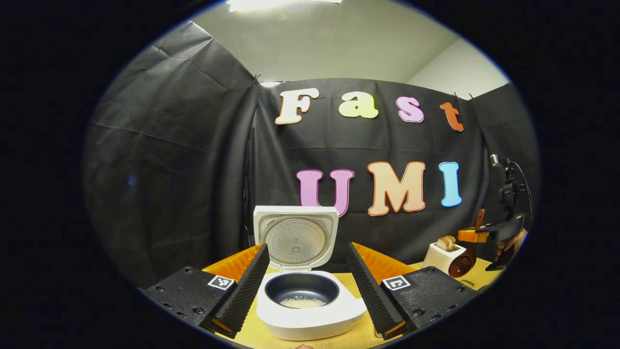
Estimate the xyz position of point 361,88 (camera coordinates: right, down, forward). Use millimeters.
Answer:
(354, -669, 848)

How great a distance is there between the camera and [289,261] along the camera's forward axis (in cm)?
44.2

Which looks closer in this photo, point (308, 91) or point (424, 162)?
point (424, 162)

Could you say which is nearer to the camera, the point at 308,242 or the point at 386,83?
the point at 308,242

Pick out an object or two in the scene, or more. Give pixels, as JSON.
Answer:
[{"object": "open cooker", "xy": [304, 301]}]

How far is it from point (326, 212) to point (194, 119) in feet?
2.07

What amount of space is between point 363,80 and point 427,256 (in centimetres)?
128.0

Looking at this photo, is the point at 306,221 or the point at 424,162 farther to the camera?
the point at 424,162

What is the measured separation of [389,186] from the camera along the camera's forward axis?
2.306ft

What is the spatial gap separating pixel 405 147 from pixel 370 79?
0.63 m

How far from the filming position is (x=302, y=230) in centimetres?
42.7

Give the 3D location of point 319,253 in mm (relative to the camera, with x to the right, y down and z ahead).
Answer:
(36, 295, 457)

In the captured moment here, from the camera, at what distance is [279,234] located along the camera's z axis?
0.42 meters

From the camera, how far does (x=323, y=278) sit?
384 millimetres

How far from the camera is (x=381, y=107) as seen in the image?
78.9 centimetres

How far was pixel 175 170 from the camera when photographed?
39.2 cm

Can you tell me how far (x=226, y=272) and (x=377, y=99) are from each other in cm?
108.1

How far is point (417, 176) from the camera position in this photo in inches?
26.62
